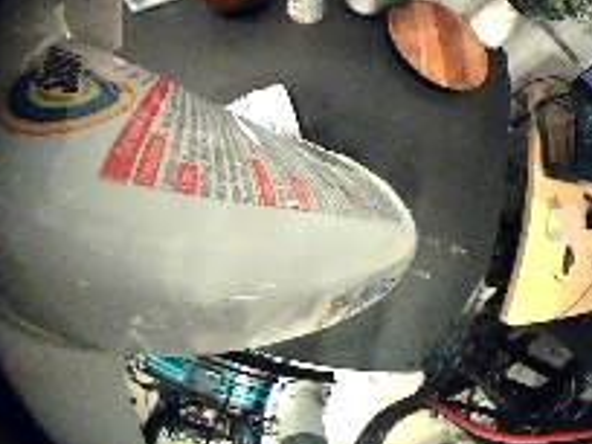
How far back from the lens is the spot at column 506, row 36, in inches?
I'd say 8.7 in.
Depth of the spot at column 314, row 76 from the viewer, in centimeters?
I'd estimate 33.6 cm.
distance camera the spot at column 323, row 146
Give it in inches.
Somewhere near 13.6 in.
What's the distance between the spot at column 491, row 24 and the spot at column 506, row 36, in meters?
They're about 0.057 m apart.
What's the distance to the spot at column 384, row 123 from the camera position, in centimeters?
33.7 cm.
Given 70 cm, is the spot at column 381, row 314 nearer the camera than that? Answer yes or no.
yes
